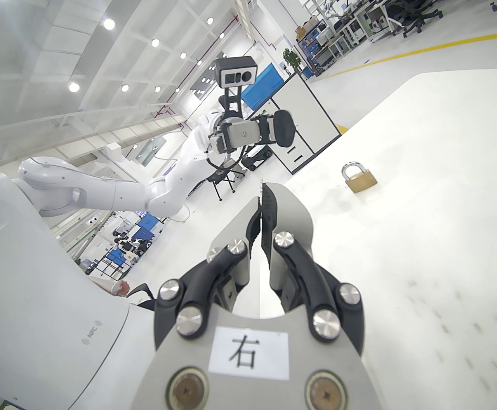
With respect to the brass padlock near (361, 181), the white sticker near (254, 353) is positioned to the left in the frame.
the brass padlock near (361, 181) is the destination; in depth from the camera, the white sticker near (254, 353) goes farther
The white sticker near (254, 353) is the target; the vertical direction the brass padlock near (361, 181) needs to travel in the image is down.
